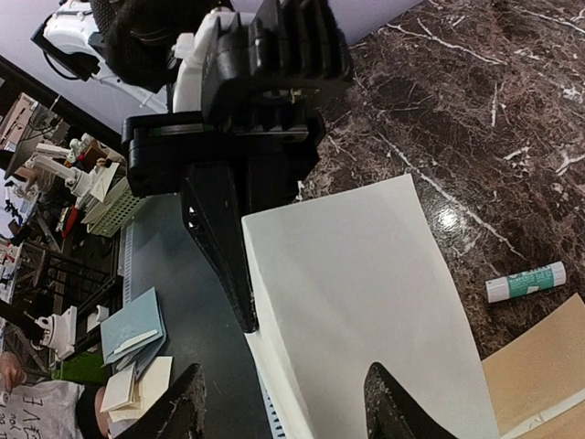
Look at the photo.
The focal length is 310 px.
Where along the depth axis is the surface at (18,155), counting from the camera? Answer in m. 0.707m
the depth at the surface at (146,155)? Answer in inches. 4.8in
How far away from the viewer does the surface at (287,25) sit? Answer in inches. 2.5in
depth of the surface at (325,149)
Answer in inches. 19.9in
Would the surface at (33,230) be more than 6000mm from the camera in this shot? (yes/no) no
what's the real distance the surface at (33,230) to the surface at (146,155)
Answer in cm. 374.4cm
